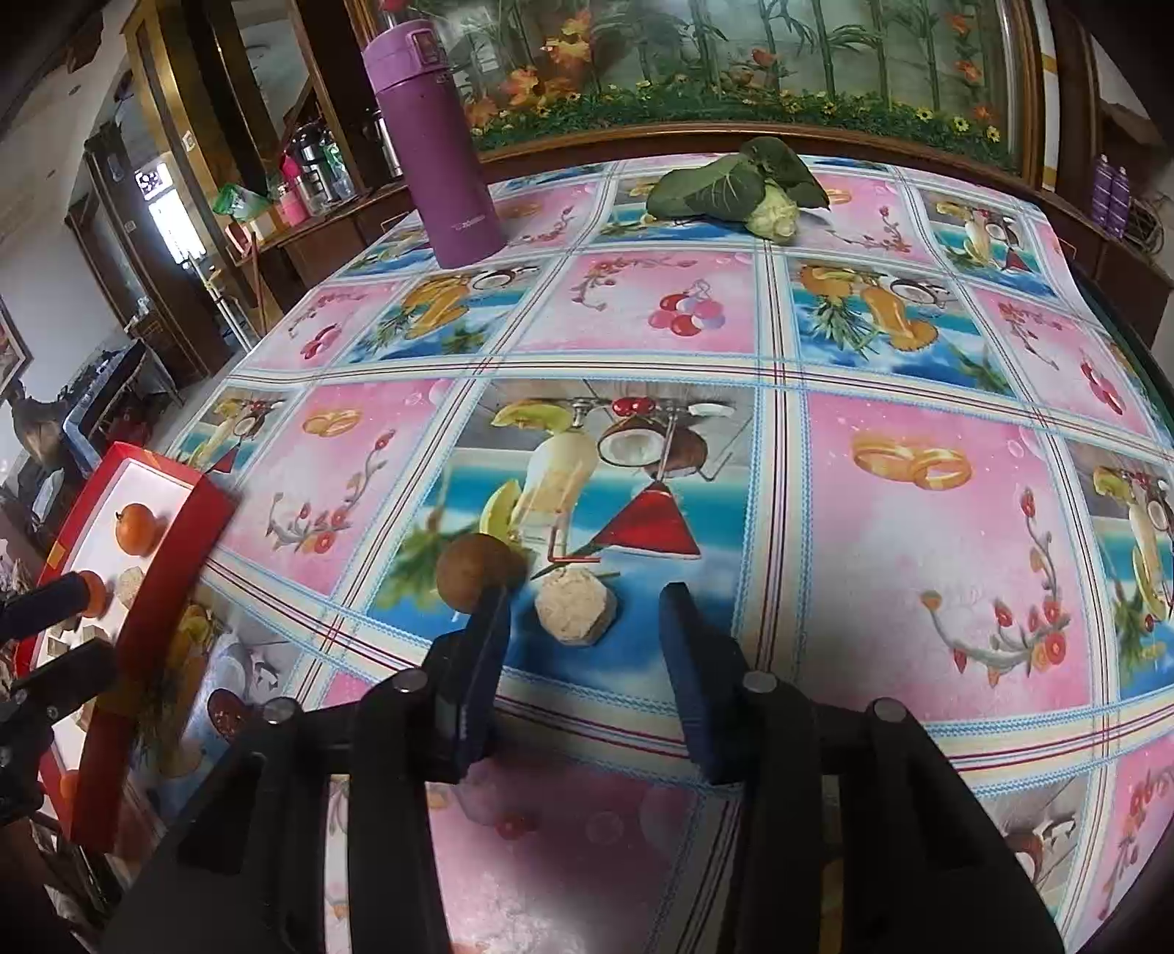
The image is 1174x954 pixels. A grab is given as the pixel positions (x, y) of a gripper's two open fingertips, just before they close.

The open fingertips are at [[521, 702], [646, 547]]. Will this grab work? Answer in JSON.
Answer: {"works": true}

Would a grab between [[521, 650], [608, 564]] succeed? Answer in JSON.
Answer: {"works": true}

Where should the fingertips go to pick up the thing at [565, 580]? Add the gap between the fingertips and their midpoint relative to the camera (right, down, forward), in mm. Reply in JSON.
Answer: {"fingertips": [[515, 648], [641, 577]], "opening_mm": 43, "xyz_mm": [-1, 38, 130]}

